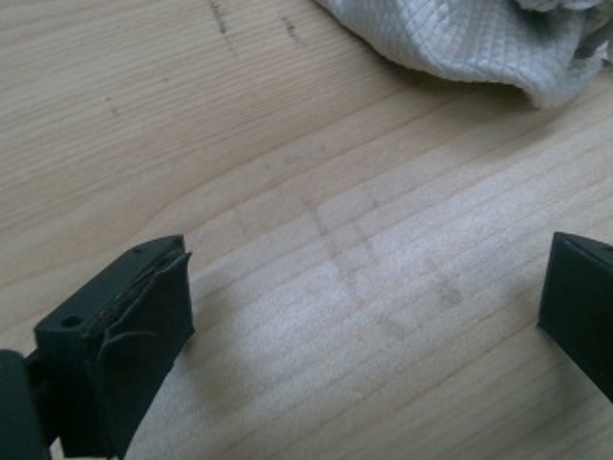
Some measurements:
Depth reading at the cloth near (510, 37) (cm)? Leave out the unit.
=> 10.3
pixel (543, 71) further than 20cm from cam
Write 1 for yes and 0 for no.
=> 0
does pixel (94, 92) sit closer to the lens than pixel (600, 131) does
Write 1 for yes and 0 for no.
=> 0
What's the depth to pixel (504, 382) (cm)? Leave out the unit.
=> 9.4
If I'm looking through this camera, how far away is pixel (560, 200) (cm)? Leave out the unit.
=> 10.9
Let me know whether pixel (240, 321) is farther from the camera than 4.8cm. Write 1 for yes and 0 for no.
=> 1
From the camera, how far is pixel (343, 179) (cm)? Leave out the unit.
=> 11.7
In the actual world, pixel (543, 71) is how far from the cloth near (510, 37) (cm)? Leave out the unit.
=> 1.2
